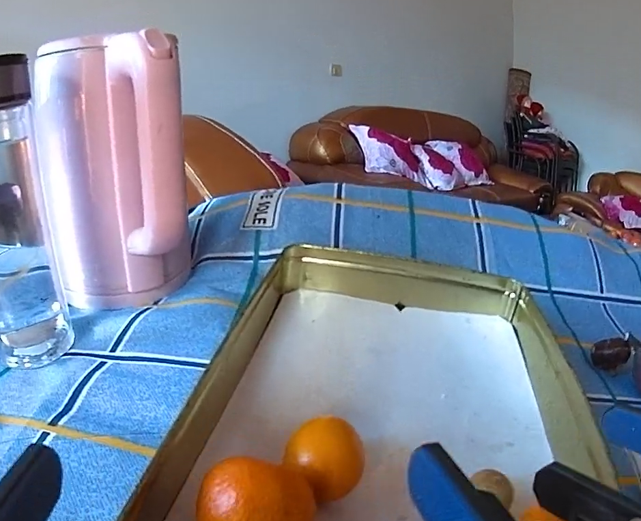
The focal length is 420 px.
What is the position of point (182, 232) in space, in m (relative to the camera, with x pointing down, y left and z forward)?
(-0.021, 0.095, 0.280)

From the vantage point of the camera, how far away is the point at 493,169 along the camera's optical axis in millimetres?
3374

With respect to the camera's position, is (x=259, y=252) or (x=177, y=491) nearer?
(x=177, y=491)

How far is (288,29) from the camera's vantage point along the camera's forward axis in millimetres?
2479

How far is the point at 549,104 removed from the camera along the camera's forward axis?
12.369 ft

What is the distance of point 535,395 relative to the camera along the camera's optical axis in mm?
245

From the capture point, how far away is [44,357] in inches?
9.59

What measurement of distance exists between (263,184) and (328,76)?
1.883 meters

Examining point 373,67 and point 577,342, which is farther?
point 373,67

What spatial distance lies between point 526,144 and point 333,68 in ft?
6.805

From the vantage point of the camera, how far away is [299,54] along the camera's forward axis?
2.587m

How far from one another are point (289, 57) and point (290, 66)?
2.66 inches

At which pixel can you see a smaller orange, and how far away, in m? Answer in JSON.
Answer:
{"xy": [325, 457], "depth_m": 0.157}

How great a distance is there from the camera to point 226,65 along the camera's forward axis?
92.10 inches

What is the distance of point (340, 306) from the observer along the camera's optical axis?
1.068 feet

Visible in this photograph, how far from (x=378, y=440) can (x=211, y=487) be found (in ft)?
0.347

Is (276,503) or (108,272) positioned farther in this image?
(108,272)

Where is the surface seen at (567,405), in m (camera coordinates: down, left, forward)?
(0.073, -0.145, 0.198)

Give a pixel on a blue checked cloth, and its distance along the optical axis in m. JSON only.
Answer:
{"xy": [123, 354], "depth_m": 0.260}
